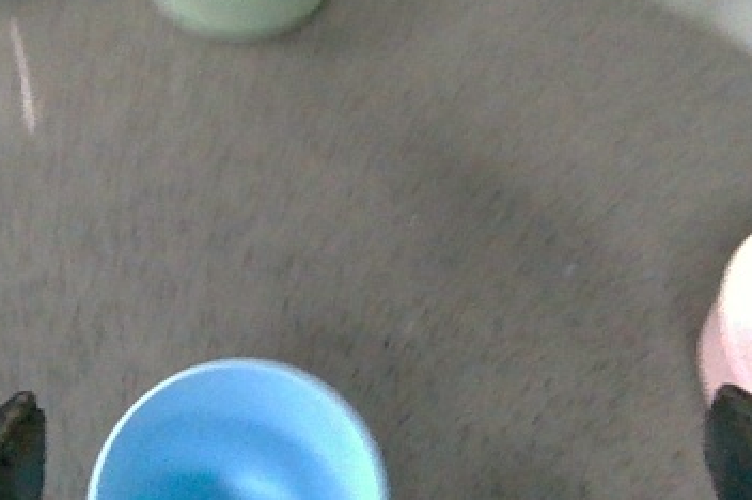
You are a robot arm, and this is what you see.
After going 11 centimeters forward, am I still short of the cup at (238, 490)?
Yes.
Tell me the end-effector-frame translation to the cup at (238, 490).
Left 34 millimeters, then down 190 millimeters, then forward 161 millimeters.
